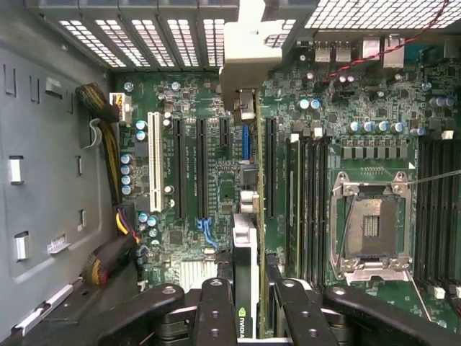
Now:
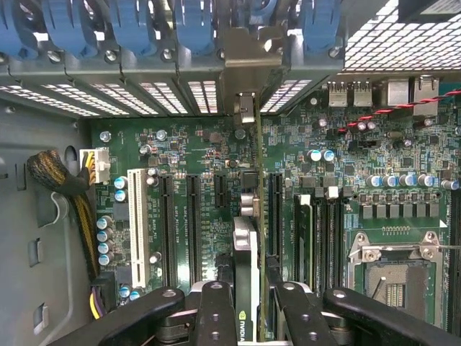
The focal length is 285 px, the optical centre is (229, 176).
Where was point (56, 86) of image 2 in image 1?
[106, 23]
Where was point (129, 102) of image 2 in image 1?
[154, 48]
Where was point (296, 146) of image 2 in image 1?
[288, 97]
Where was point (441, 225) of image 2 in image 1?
[410, 167]
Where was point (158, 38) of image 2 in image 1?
out of view
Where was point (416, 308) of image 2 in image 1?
[389, 237]
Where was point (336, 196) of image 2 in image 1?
[321, 135]
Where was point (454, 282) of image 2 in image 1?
[420, 214]
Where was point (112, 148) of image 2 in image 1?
[134, 96]
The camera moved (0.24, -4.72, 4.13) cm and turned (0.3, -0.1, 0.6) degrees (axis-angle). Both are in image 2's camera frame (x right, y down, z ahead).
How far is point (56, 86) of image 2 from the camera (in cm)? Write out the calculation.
In image 1: (106, 23)
Lens distortion: small
Corrected for the turn = (106, 23) rotated by (-0.3, 0.1, -0.6) degrees = (105, 26)
Parallax in y = 26 - 86 = -60 px
Pixels from centre = 26 - 176 = -150 px
Depth = (focal length · move down - pixels from centre · move ahead) / parallax = (285 · (-4.72) - (-150) · 4.13) / (-60) = (-1345.2 - (-619.5)) / (-60) = -725.7 / (-60) = 12.1 cm
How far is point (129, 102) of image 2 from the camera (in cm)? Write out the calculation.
In image 1: (154, 48)
Lens distortion: small
Corrected for the turn = (154, 48) rotated by (-0.3, 0.1, -0.6) degrees = (153, 51)
Parallax in y = 51 - 102 = -51 px
Pixels from centre = 51 - 176 = -125 px
Depth = (focal length · move down - pixels from centre · move ahead) / parallax = (285 · (-4.72) - (-125) · 4.13) / (-51) = (-1345.2 - (-516.25)) / (-51) = -828.95 / (-51) = 16.3 cm
